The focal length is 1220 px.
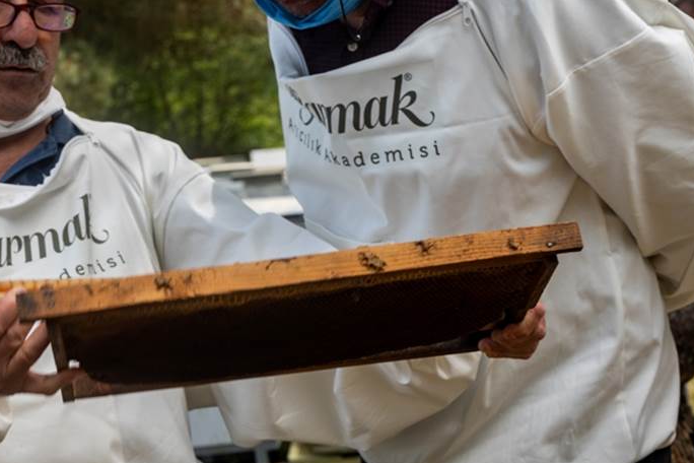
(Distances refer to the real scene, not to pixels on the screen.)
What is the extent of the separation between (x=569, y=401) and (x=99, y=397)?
87 cm

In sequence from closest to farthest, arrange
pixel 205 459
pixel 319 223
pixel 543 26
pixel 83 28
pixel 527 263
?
pixel 527 263 → pixel 543 26 → pixel 319 223 → pixel 205 459 → pixel 83 28

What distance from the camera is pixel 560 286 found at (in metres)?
2.34

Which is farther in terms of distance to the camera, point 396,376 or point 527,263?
point 396,376

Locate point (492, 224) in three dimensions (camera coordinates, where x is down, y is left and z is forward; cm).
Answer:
(-1, -27, 231)

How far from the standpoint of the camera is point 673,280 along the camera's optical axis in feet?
8.26

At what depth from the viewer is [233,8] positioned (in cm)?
1214

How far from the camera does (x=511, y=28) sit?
2.23 meters

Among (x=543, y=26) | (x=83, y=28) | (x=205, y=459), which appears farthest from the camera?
(x=83, y=28)

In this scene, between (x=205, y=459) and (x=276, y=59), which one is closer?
(x=276, y=59)

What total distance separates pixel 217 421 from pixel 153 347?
3118 mm

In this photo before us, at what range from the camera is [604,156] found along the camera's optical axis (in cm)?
224

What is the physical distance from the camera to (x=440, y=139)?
2.29 metres

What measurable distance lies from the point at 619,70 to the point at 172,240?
3.19 ft

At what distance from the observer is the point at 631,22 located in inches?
86.0

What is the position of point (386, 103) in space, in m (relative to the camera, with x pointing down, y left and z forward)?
(-0.25, -0.08, 2.35)

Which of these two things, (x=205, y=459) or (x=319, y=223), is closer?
(x=319, y=223)

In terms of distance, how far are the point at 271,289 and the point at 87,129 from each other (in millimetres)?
1092

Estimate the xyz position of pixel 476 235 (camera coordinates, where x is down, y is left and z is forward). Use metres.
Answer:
(0.00, -0.18, 1.70)

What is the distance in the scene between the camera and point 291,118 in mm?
2656

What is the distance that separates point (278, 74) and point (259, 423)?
76 cm

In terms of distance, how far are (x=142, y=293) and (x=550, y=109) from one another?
0.92m

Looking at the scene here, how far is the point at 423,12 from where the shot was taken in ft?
7.64
